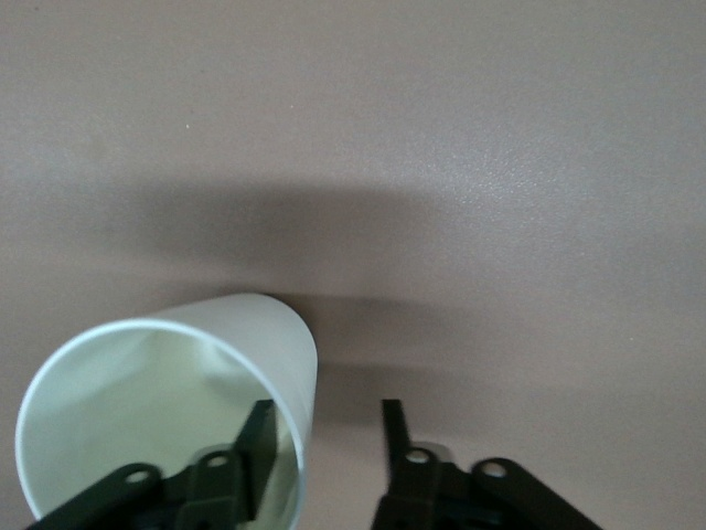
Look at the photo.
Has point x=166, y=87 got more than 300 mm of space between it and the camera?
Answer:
No
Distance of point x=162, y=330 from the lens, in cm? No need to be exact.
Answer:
Its depth is about 16 cm.
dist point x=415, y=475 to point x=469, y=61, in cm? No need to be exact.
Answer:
Just about 15 cm.
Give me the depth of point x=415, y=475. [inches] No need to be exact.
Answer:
The depth is 4 in.
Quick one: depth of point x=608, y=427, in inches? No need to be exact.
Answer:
I'd say 7 in.
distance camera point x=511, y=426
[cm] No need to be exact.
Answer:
I'd estimate 18 cm.
